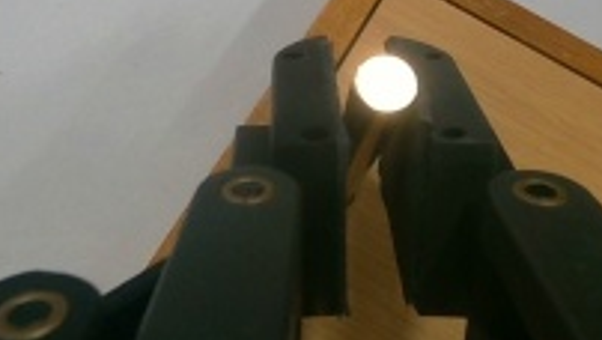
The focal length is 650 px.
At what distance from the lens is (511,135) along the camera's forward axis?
0.12m

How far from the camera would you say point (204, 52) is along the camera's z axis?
0.14 metres

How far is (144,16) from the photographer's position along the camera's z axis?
0.14 metres

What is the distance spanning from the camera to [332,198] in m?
0.08

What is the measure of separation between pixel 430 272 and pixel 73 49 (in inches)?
3.54

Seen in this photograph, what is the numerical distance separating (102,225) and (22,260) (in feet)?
0.05

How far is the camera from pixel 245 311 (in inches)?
2.18

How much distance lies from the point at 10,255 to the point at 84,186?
18mm

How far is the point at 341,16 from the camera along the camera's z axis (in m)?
0.12

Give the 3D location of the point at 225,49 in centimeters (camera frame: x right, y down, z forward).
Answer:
(-1.7, -2.7, 14.2)

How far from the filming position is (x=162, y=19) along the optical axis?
0.459 feet

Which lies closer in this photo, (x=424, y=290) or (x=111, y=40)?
(x=424, y=290)

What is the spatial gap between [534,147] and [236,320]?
0.260 ft

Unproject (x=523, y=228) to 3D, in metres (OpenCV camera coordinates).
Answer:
(0.022, 0.006, 0.066)

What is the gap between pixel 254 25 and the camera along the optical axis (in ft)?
0.48

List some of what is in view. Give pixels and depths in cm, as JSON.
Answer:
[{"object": "brass-coloured pin", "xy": [385, 82], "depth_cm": 9.0}]

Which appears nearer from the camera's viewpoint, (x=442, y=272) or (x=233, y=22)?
(x=442, y=272)
